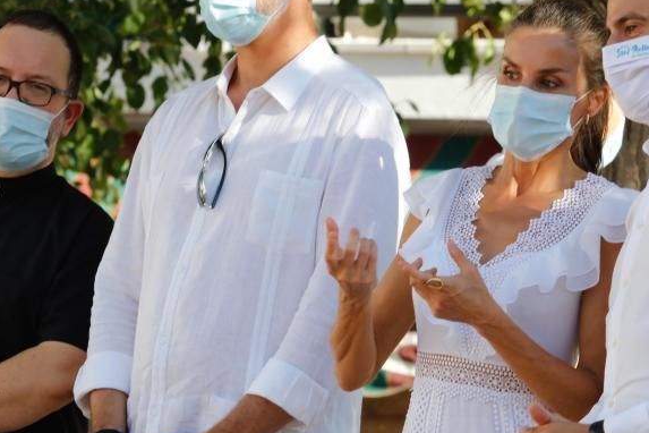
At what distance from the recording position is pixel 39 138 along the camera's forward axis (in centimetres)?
913

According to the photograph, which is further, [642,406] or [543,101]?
[543,101]

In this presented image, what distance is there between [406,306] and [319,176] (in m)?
0.37

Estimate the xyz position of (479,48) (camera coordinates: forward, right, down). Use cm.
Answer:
(2264, 104, -113)

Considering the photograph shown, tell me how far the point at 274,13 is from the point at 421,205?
672 millimetres

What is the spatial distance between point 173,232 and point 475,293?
129 centimetres

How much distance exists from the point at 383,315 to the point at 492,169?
0.55 m

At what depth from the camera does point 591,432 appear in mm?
6743

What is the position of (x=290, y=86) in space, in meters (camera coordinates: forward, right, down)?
(8.33, -0.08, -0.32)

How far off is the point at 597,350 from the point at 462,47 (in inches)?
372

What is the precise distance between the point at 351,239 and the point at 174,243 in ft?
3.83

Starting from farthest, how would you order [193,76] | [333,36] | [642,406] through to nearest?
[333,36] → [193,76] → [642,406]

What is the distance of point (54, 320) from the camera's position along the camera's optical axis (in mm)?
8779

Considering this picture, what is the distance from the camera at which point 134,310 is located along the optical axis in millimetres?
8486

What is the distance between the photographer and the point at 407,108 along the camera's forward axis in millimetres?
24125

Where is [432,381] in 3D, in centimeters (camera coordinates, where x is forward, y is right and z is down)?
(784, 25, 38)

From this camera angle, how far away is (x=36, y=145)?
29.9 feet

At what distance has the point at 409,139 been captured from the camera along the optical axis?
78.5 feet

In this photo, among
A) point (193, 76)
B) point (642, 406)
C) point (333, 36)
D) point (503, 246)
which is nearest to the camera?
point (642, 406)

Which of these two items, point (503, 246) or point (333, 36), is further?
point (333, 36)

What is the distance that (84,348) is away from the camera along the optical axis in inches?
345

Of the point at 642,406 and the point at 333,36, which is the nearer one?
the point at 642,406

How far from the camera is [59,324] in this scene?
8765mm
